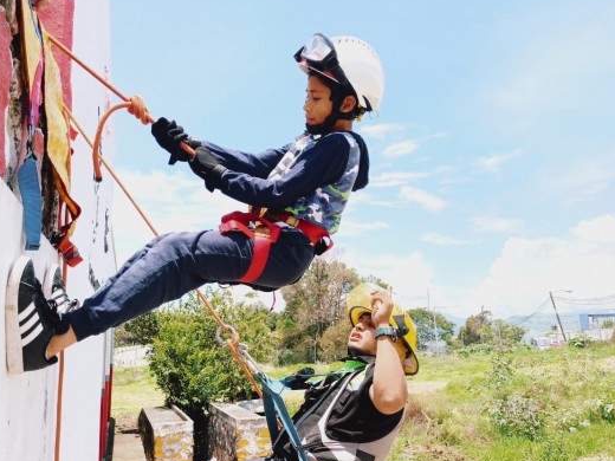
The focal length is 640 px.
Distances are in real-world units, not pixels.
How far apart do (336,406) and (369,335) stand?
1.45 ft

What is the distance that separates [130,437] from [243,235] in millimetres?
11954

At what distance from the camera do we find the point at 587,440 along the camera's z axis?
372 inches

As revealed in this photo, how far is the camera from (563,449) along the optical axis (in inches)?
337

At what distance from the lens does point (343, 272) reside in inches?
1035

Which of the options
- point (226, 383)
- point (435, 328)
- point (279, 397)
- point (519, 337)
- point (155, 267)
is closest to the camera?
point (155, 267)

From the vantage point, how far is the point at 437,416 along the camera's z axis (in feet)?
38.2

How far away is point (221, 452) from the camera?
921cm

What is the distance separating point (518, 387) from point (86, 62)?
1084cm

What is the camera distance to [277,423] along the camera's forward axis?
302 centimetres

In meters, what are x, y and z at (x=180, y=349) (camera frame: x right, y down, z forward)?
(-2.25, 2.10, 11.28)

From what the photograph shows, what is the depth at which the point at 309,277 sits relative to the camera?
26.4 meters

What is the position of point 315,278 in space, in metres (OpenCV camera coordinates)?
(0.30, 1.95, 26.18)

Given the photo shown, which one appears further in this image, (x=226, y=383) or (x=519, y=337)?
(x=519, y=337)

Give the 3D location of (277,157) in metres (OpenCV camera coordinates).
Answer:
(-0.14, -0.34, 2.97)

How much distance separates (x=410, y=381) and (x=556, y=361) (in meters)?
3.82

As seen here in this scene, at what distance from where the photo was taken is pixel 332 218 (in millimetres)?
2483

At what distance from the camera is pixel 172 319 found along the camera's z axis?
11.9 m

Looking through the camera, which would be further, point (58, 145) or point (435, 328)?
point (435, 328)

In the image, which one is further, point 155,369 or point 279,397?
point 155,369

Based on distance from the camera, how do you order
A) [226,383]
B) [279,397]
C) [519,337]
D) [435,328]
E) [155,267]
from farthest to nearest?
[435,328], [519,337], [226,383], [279,397], [155,267]

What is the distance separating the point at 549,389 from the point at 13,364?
1196 centimetres

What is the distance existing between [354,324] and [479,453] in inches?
288
